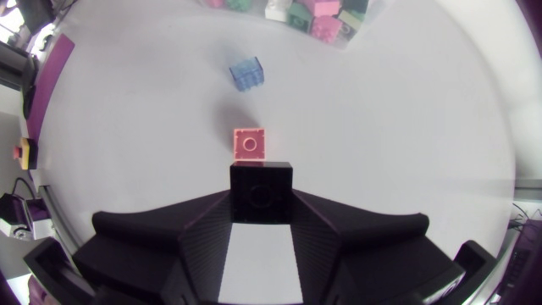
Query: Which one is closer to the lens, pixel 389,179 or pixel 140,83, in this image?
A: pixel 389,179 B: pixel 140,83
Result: A
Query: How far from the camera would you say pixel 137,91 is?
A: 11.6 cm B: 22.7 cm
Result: B
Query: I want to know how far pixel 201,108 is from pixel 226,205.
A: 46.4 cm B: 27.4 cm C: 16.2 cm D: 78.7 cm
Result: C
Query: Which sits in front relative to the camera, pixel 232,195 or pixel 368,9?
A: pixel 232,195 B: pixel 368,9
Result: A
